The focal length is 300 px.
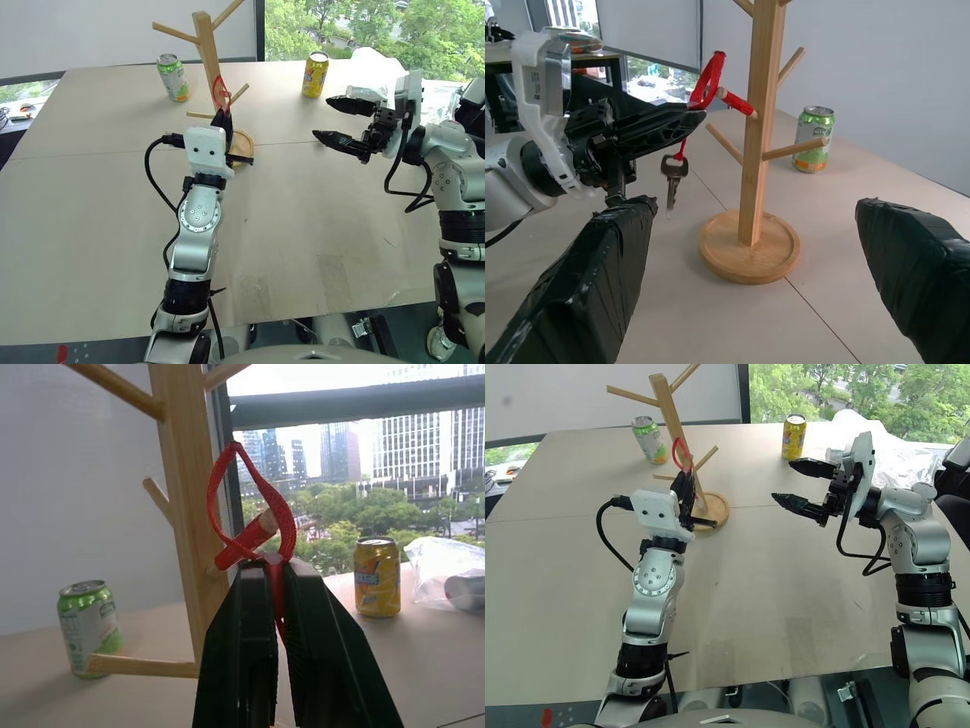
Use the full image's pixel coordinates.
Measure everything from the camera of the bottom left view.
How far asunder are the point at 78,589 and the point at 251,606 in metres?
0.369

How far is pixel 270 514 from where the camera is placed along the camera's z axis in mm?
103

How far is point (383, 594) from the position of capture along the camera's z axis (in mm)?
429

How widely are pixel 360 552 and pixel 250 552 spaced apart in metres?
0.384

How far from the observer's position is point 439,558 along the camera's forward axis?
0.500 meters

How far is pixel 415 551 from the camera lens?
1.806ft

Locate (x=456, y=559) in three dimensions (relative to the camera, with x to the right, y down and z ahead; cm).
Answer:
(33.9, 2.1, 47.3)

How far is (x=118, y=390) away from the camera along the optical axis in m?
0.141

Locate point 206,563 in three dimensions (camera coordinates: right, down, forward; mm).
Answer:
(-19, 9, 159)

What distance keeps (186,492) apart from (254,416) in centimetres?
67.3

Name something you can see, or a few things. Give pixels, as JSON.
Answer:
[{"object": "red keychain", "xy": [250, 500]}]

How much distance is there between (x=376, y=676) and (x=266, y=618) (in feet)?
0.082

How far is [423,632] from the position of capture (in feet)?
1.258

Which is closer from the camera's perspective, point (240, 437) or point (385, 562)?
point (385, 562)

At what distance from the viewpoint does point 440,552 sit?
0.517 m

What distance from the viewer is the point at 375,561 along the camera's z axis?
42.4 centimetres

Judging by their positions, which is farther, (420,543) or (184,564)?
(420,543)

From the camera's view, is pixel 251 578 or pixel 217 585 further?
pixel 217 585
